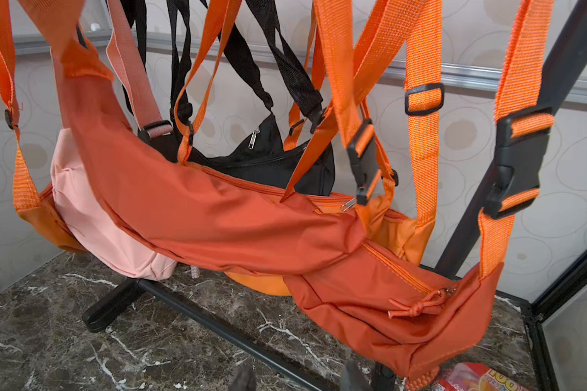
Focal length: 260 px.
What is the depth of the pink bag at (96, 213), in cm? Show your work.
Physical size ≈ 23.4 cm
Endpoints: (52, 158), (149, 279)
Size in pixels = √((149 - 52)² + (279 - 158)²) = 155 px
Depth = focal length × physical size / size in pixels = 260 × 23.4 / 155 = 39.3 cm
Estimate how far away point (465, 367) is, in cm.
46.2
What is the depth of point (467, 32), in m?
0.44
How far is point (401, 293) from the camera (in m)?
0.27
